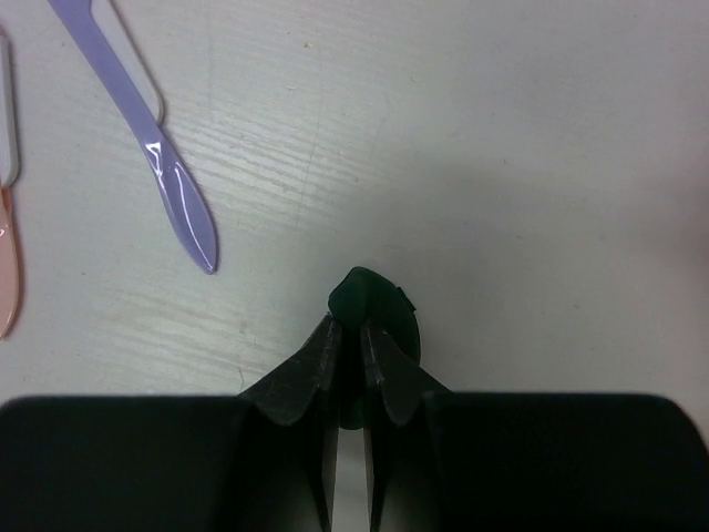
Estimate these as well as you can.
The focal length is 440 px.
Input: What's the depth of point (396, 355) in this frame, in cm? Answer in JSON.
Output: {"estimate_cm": 10.4}
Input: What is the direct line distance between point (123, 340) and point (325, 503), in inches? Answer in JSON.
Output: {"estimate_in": 3.6}
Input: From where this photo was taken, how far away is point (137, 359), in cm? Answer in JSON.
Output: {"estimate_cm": 15.0}
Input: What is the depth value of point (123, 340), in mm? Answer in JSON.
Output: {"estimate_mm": 149}
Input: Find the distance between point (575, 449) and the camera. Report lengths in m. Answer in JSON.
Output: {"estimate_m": 0.031}
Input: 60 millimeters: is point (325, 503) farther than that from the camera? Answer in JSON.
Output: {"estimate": true}
